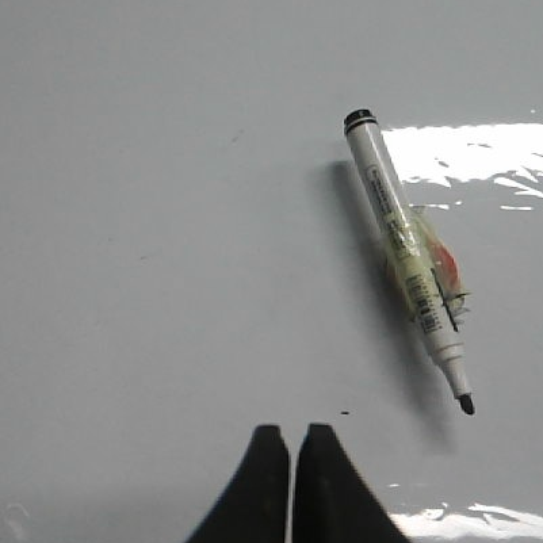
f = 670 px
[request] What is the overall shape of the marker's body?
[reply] A long, thin cylinder
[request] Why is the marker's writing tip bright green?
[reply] It isn't green; the tip is black.
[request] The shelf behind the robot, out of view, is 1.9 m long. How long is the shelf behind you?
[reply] 1.9 m
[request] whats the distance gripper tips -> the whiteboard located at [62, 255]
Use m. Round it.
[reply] 0.21
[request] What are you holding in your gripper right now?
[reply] Nothing is held between the gripper's fingers.
